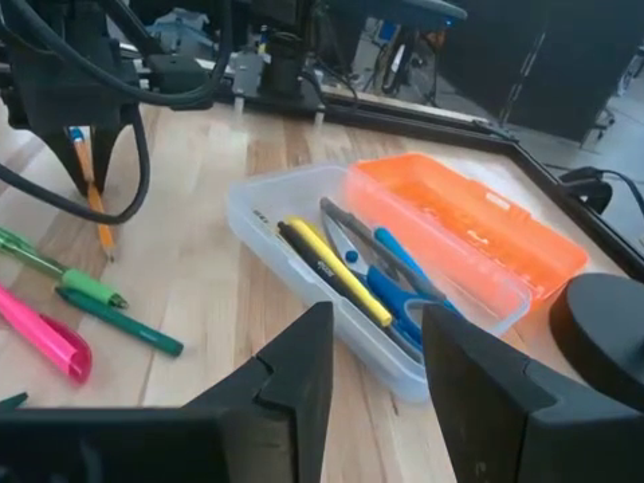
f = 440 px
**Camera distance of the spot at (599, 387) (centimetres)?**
29.9 cm

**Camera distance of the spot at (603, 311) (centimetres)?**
33.4 cm

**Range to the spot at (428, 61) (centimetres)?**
379.8 cm

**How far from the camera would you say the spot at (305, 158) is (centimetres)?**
49.8 cm

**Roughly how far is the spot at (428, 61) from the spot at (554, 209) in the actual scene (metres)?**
3.650 m

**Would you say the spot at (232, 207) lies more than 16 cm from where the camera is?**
Yes

